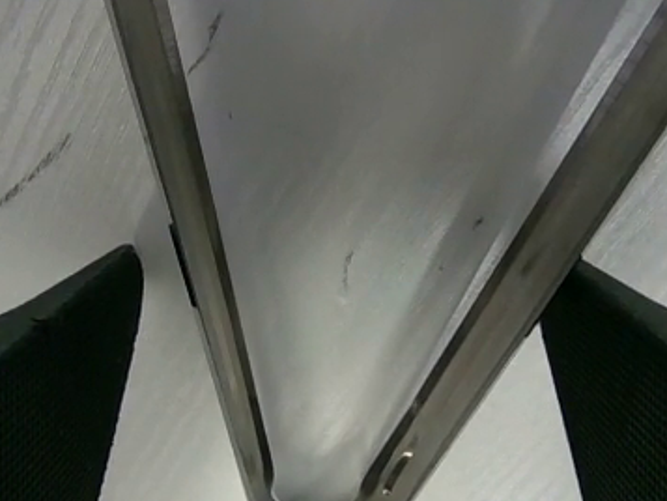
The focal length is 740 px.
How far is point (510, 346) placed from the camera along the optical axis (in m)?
0.162

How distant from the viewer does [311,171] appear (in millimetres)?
143

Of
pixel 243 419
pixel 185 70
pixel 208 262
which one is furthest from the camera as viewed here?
pixel 243 419

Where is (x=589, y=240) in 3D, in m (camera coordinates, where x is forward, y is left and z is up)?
(0.148, -0.052, 0.002)

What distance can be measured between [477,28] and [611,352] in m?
0.059

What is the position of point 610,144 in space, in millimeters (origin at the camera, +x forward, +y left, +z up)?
(136, -52, 20)

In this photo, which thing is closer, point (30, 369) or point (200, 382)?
point (30, 369)

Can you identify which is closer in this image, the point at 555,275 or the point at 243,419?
the point at 555,275

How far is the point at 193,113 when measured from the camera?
137 millimetres

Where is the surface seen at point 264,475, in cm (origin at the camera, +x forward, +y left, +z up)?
(18.9, 1.7, -5.6)

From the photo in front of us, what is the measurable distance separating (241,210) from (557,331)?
0.067m

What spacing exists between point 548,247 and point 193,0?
0.273ft

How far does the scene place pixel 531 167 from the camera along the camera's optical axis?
140 mm

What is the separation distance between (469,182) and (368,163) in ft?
0.066

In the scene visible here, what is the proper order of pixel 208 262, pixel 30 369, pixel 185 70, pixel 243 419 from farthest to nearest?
pixel 243 419 → pixel 208 262 → pixel 185 70 → pixel 30 369

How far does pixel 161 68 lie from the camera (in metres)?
0.131

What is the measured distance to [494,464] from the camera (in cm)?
18.5

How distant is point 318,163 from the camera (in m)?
0.142

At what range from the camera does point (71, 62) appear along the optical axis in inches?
5.22

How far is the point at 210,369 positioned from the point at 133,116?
62 mm

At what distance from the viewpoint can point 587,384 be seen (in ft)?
0.416

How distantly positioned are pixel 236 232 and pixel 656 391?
8.5cm

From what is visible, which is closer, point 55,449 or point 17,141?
point 55,449
